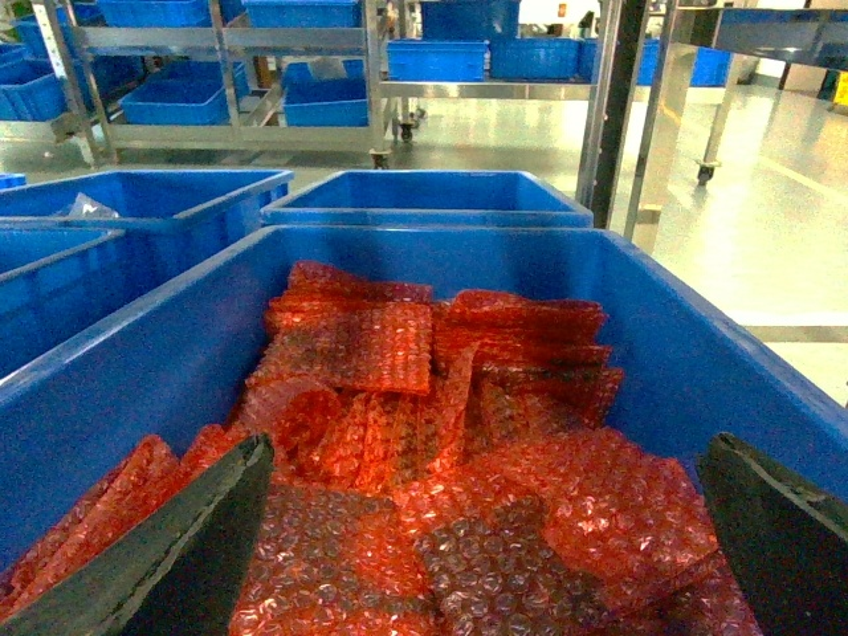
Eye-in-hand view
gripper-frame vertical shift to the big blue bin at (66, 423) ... down 8.8 centimetres
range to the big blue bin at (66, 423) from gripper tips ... 22.7 centimetres
